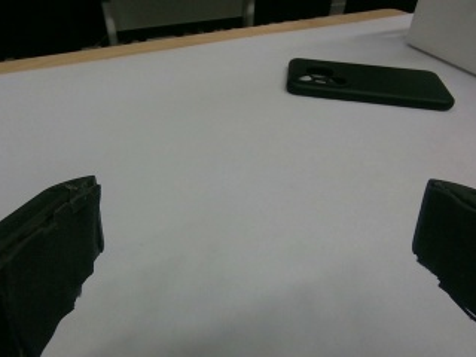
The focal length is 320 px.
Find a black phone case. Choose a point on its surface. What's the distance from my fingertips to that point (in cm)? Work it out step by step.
Where the fingertips would meet: at (255, 200), depth ≈ 11.4 cm
Black phone case: at (390, 85), depth ≈ 33.2 cm
Ahead = object depth - fingertip depth = 33.2 - 11.4 = 21.8 cm
Right of the fingertips ≈ 15.8 cm
Down from the fingertips ≈ -10.4 cm
Distance = √(ahead² + right² + down²) = √(21.8² + 15.8² + (-10.4)²) = 28.9 cm
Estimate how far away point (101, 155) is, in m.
0.250
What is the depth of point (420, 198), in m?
0.223
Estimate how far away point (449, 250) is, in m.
0.080
